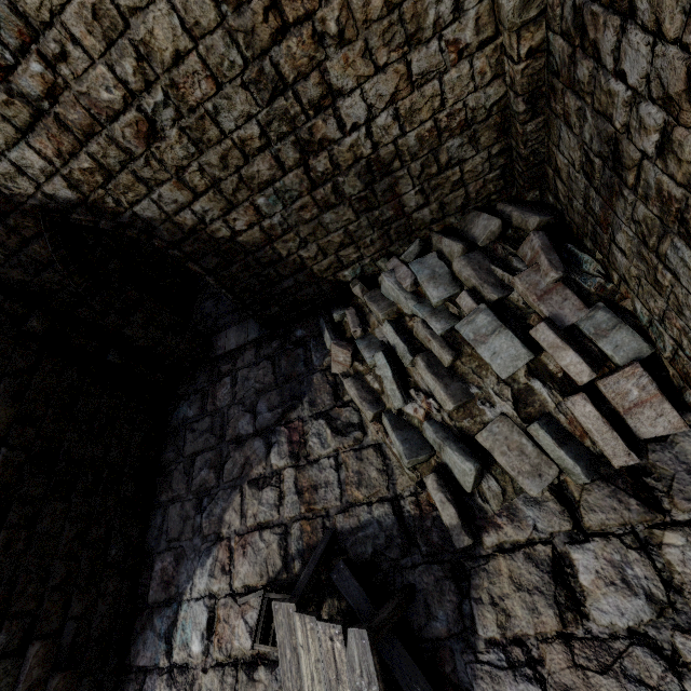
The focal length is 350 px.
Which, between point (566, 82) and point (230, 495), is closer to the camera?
point (566, 82)

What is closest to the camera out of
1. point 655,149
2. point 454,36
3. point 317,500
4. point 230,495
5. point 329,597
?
point 655,149

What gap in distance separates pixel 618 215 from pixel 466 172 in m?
2.33

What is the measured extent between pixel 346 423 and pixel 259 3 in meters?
5.49

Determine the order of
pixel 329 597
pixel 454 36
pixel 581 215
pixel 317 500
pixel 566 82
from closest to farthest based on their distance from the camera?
pixel 566 82 < pixel 454 36 < pixel 581 215 < pixel 329 597 < pixel 317 500

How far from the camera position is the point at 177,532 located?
661cm

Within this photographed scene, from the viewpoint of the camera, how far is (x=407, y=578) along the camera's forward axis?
14.6 ft

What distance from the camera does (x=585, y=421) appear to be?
157 inches

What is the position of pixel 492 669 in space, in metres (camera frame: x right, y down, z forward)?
(1.55, 3.41, 3.63)

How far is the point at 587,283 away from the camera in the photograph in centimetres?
445

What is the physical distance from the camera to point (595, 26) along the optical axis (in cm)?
295

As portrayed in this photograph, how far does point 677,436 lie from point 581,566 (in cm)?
178

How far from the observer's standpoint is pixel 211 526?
6.30 meters

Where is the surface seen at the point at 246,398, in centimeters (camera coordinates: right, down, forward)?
(-211, 114, 739)

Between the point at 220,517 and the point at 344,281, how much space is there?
16.4ft

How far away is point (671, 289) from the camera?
10.9ft

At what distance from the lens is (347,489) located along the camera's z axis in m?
5.38

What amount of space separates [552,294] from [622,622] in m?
3.50

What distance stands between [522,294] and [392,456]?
2.95 meters

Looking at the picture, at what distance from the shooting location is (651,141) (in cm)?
281

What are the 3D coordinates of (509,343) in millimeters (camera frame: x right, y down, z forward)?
(2042, -20, 4312)

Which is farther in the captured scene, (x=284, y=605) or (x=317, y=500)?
(x=317, y=500)

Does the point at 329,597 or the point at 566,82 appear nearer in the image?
the point at 566,82
